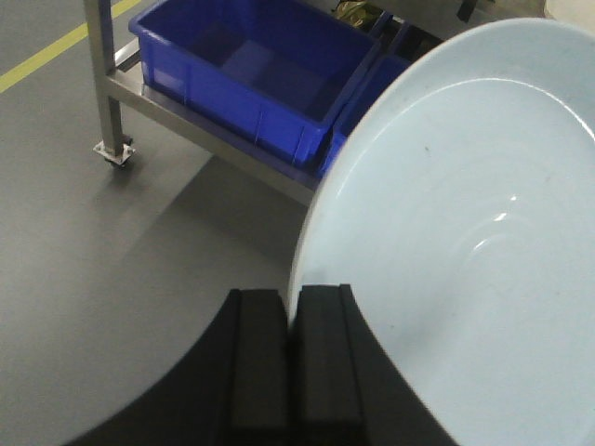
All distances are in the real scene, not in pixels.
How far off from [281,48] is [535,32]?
112.8 cm

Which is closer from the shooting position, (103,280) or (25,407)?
(25,407)

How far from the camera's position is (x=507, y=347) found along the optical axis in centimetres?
16.8

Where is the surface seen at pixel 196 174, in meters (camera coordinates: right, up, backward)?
(-0.282, 0.091, -1.415)

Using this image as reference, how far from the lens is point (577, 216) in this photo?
0.574ft

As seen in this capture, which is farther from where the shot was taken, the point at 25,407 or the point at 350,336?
the point at 25,407

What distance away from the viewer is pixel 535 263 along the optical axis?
17.0 centimetres

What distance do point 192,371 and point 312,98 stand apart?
1122 millimetres

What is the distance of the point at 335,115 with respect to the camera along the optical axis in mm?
927

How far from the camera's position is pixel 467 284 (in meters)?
0.16

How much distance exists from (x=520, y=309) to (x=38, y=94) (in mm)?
1594

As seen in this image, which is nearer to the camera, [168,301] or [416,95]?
[416,95]

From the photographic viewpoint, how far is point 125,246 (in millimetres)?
1217

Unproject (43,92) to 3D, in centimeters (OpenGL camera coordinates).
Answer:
(-77.4, 35.2, -146.0)

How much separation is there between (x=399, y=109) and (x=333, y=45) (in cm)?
106.6

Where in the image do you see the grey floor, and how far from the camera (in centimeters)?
[112,280], 115.6 centimeters

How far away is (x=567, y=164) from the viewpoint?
6.83 inches

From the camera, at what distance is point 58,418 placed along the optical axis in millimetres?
959
